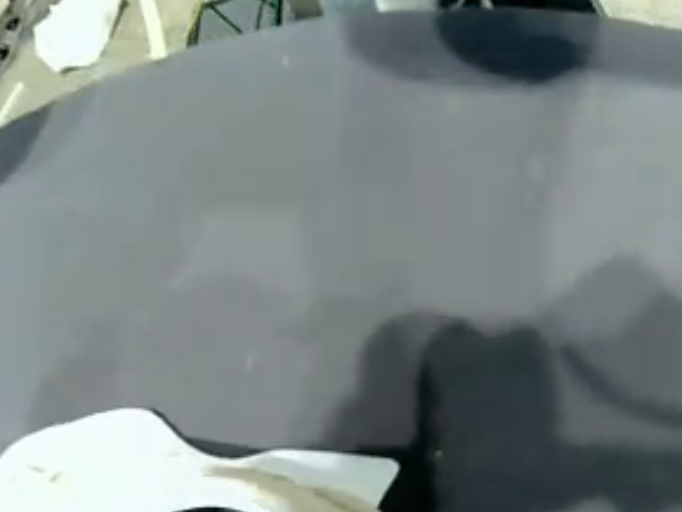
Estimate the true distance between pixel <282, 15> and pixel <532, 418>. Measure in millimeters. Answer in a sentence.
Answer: Pixel <282, 15> and pixel <532, 418> are 966 millimetres apart.
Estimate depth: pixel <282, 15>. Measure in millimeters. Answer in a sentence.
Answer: Measured from the camera, pixel <282, 15> is 956 millimetres away.
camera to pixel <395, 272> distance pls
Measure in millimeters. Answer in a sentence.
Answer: The depth of pixel <395, 272> is 264 millimetres.
